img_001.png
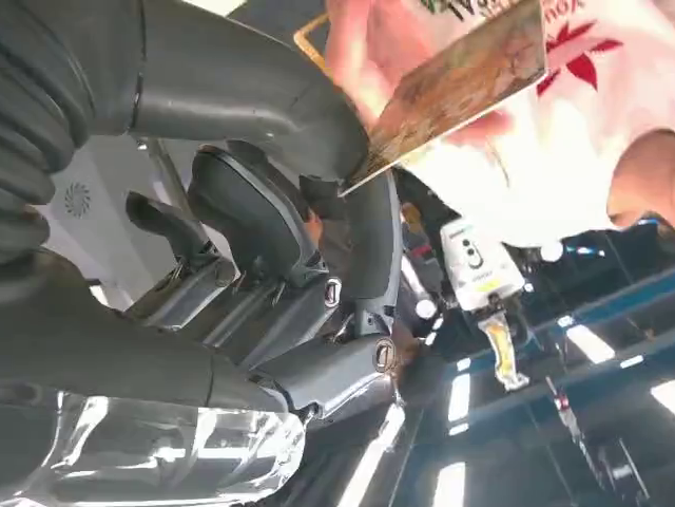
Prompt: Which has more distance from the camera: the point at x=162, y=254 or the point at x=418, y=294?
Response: The point at x=418, y=294.

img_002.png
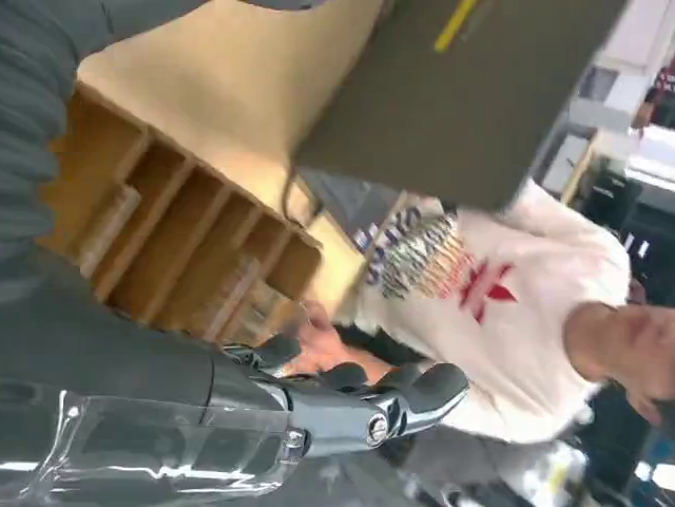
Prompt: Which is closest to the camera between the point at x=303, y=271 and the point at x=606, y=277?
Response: The point at x=303, y=271.

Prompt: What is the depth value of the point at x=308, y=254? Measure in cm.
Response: 32 cm.

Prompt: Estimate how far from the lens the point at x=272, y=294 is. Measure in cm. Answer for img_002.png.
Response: 31 cm.

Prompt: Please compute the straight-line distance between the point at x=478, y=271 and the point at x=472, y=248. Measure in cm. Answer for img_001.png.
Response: 9 cm.

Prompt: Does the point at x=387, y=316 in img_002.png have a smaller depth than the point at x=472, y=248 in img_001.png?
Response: Yes.

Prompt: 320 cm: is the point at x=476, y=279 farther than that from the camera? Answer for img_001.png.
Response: No.

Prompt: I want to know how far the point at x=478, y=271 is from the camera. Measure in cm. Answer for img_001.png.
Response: 187 cm.

